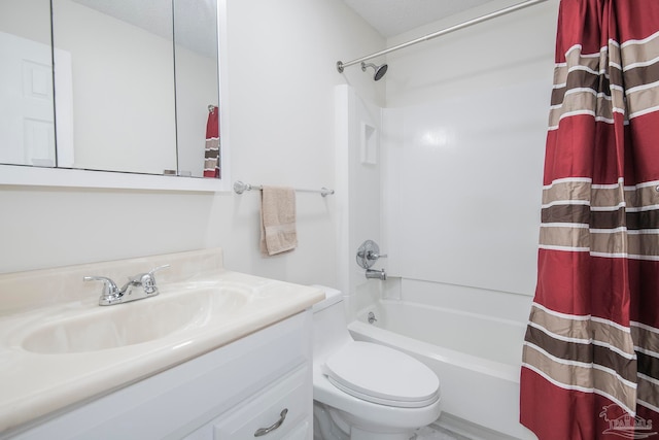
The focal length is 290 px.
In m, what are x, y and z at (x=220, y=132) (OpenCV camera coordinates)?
(-0.43, -0.34, 1.14)

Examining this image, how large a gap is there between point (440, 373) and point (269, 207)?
1101 millimetres

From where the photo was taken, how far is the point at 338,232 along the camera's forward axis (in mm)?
1835

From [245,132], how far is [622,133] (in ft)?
4.72

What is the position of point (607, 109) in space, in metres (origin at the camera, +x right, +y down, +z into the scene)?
(1.06, -0.42, 1.11)

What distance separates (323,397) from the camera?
1153 mm

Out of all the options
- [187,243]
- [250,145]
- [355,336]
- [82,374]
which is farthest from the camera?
[355,336]

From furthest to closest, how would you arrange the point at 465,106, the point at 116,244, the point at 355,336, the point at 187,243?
the point at 465,106 > the point at 355,336 > the point at 187,243 > the point at 116,244

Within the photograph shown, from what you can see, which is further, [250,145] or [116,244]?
[250,145]

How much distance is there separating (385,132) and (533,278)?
4.67 ft

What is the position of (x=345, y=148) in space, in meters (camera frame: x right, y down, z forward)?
(0.10, -0.44, 1.80)

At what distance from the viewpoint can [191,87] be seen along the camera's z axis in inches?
42.9

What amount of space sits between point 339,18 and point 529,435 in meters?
2.38

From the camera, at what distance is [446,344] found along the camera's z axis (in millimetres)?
2020

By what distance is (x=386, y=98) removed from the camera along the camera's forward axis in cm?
239

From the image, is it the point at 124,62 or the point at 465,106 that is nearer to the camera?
the point at 124,62

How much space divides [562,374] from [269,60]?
69.7 inches

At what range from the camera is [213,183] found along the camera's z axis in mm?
1120

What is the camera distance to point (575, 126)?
110 centimetres

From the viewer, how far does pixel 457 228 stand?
6.70ft

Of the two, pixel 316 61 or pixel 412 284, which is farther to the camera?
pixel 412 284

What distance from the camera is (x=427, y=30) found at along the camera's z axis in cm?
215

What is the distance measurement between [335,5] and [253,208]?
4.66 feet
